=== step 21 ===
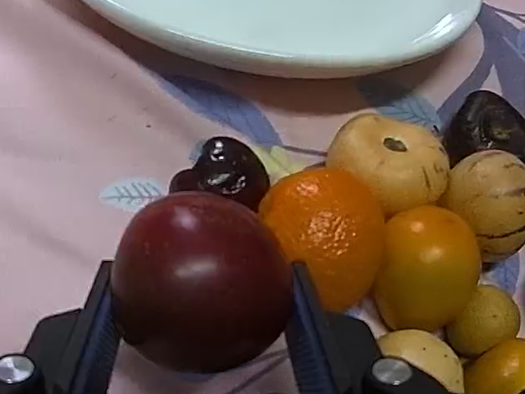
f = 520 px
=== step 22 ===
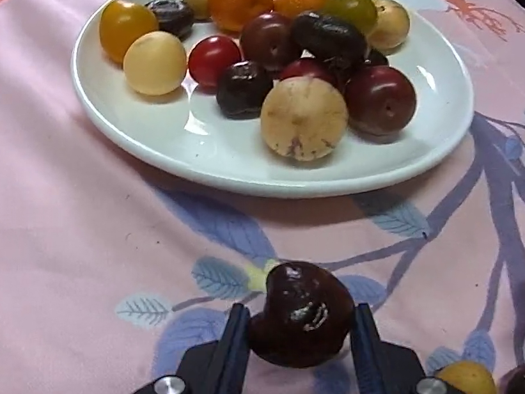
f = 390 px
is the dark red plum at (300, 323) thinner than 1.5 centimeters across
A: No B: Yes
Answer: A
